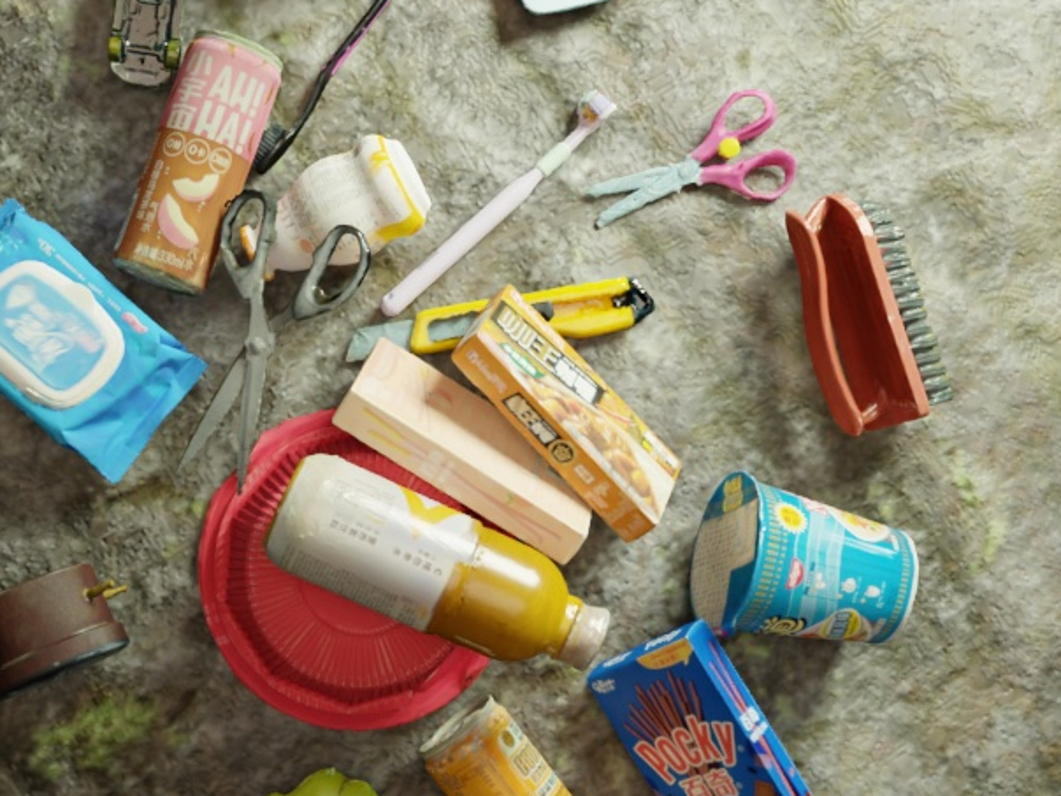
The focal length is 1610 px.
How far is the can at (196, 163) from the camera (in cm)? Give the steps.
Edges: (242, 39), (156, 284)
Actual size across the view ≈ 15.2 cm
Apparent size = sqrt((242 - 156)^2 + (284 - 39)^2) = 260 px
Depth = focal length * actual size / apparent size = 1610 * 15.2 / 260 = 94.1 cm
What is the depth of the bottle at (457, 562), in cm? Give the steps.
Edges: (280, 501), (602, 641)
Actual size across the view ≈ 19.0 cm
Apparent size = sqrt((602 - 280)^2 + (641 - 501)^2) = 351 px
Depth = focal length * actual size / apparent size = 1610 * 19.0 / 351 = 87.2 cm
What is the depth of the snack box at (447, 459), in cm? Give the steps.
Edges: (354, 378), (589, 525)
Actual size across the view ≈ 16.1 cm
Apparent size = sqrt((589 - 354)^2 + (525 - 378)^2) = 277 px
Depth = focal length * actual size / apparent size = 1610 * 16.1 / 277 = 93.6 cm
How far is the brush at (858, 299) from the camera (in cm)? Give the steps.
Edges: (824, 196), (897, 424)
Actual size across the view ≈ 14.5 cm
Apparent size = sqrt((897 - 824)^2 + (424 - 196)^2) = 239 px
Depth = focal length * actual size / apparent size = 1610 * 14.5 / 239 = 97.7 cm
